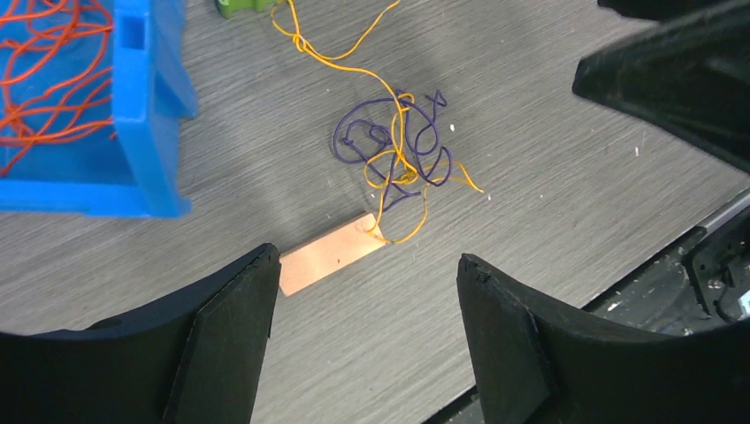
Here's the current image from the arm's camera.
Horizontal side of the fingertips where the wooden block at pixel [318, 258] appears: left
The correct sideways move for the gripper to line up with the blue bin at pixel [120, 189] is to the left.
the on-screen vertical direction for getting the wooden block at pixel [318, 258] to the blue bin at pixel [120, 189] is up
